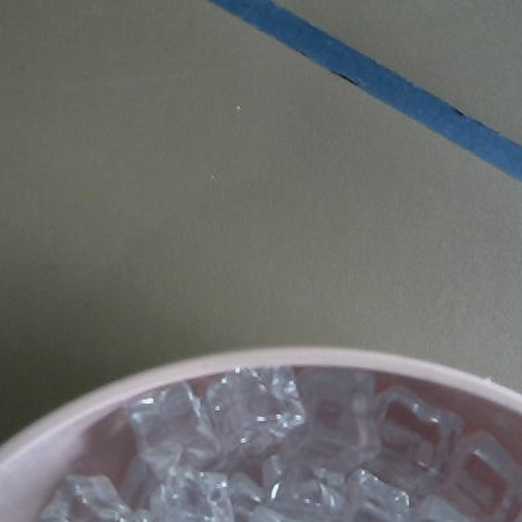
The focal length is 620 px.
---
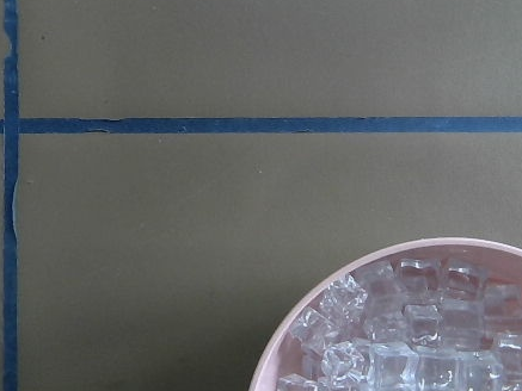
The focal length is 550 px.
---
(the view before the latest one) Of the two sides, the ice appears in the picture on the right.
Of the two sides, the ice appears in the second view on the right.
